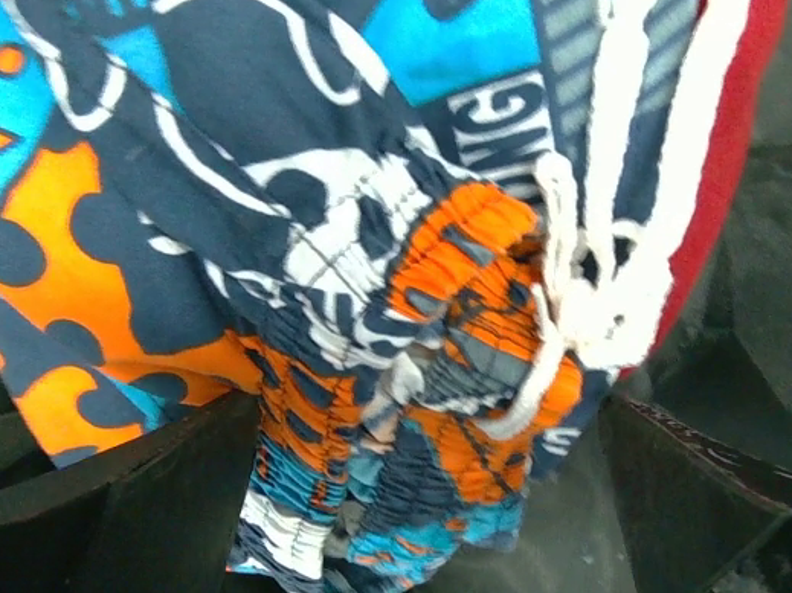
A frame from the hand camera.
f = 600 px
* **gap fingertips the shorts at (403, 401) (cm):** 3.0
